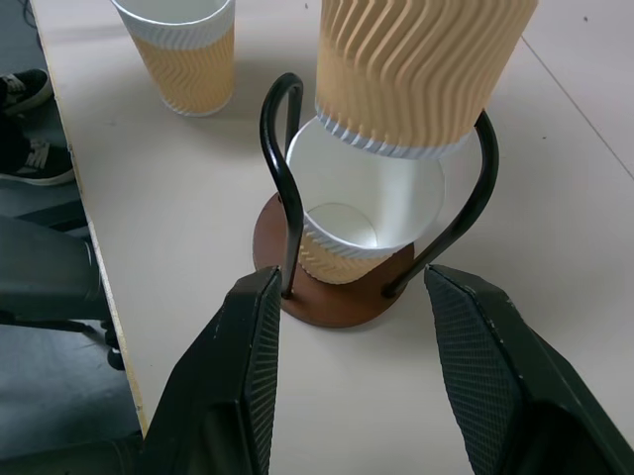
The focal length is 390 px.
[request] Checking: how far is the holder near (339, 304) from the surface at (27, 270)?
[reply] Approx. 0.315 meters.
[request] Checking: how far is the surface at (453, 396) from the surface at (494, 155)?
[reply] Approx. 0.103 meters.
[request] Checking: how far is the surface at (540, 74) from the surface at (303, 218)?
[reply] Approx. 0.319 meters.
[request] Checking: how far is the surface at (403, 292) from the surface at (263, 249)?
[reply] Approx. 0.096 meters.
